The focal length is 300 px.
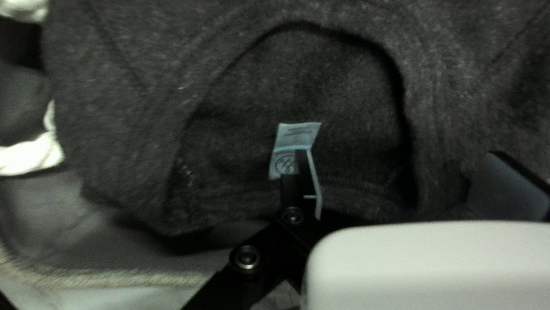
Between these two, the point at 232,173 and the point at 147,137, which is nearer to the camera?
the point at 147,137

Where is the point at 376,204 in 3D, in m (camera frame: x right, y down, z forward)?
(0.062, 0.027, 0.171)

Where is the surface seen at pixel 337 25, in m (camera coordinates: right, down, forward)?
(0.033, -0.062, 0.143)

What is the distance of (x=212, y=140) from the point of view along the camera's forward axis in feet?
0.521

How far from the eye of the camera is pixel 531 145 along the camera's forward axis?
14.8cm

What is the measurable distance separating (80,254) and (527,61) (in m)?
0.254

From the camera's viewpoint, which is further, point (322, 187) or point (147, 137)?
point (322, 187)

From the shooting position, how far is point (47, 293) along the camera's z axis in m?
0.306

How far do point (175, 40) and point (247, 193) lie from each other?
0.085 meters

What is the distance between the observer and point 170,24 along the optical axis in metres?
0.133

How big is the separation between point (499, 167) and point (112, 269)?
195 mm

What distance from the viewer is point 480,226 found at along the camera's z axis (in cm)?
8.0

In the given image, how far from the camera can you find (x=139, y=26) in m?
0.126

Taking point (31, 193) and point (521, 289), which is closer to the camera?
point (521, 289)

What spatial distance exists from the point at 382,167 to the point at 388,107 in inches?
1.38

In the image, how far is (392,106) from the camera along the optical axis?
0.503ft

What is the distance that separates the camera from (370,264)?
0.231ft

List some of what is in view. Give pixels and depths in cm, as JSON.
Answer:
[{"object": "sweatshirt", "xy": [332, 75], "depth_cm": 14.9}]
